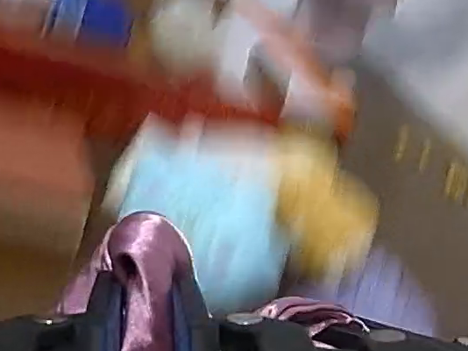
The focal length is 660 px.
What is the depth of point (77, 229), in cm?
30.8
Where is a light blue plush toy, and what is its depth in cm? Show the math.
Location: (222, 209)
Opposite edges: (146, 149), (277, 286)
Apparent span = √((277 - 146)² + (286 - 149)²) = 190 px
Physical span ≈ 9.7 cm
Distance from the camera = focal length × physical span / apparent span = 660 × 9.7 / 190 = 33.7 cm
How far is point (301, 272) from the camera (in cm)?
37.4
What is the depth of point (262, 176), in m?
0.38
